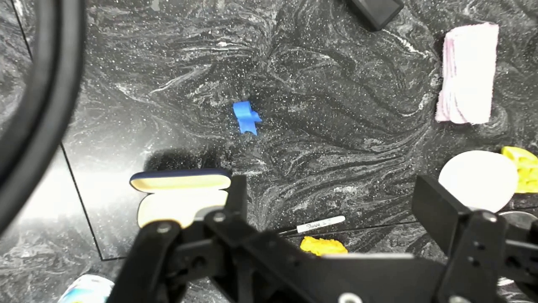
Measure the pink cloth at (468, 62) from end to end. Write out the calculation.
True size ≈ 14.2 cm
Endpoints: (461, 123), (473, 25)
Apparent size = sqrt((473 - 461)^2 + (123 - 25)^2) = 99 px
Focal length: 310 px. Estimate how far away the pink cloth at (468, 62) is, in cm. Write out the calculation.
Depth = focal length * true size / apparent size = 310 * 14.2 / 99 = 44.5 cm
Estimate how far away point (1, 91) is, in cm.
45.3
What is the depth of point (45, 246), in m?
0.543
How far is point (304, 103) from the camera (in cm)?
48.4
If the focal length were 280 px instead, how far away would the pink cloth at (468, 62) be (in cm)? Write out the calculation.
Depth = focal length * true size / apparent size = 280 * 14.2 / 99 = 40.2 cm
